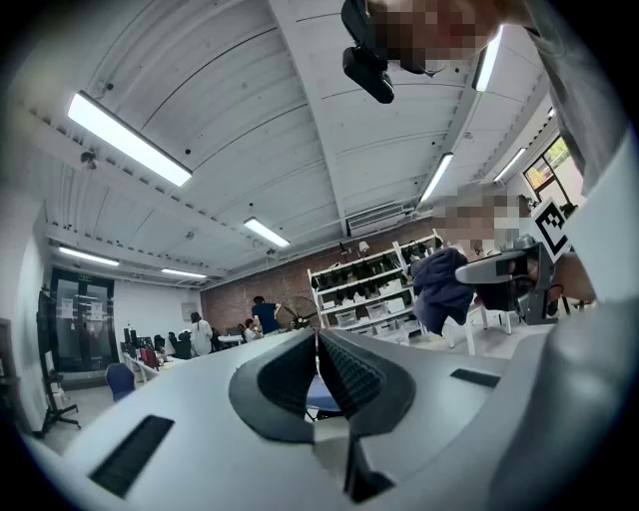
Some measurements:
So how far away from us is the spot at pixel <433, 202> in this picture? (Unit: m) about 3.37 m
Find the depth of the spot at pixel <197, 227>. (Unit: m) about 1.89 m
Please report the distance between the lens and the spot at pixel <355, 275>. (Unit: m) about 3.12 m
Report the depth value at the spot at pixel <260, 184>. (Unit: m) about 1.84 m
What's the depth of the spot at pixel <358, 283> in this frame? (Unit: m) about 3.07 m
Report the point-to-point distance between the spot at pixel <319, 237> and the spot at pixel <260, 184>. (Unit: m) about 2.37 m
how far away is the spot at pixel <355, 275> from the spot at pixel <358, 283>
(Unit: m) about 0.18 m
The spot at pixel <319, 237> is less than 6.6 m from camera, true? Write 1 for yes and 0 for no. 1
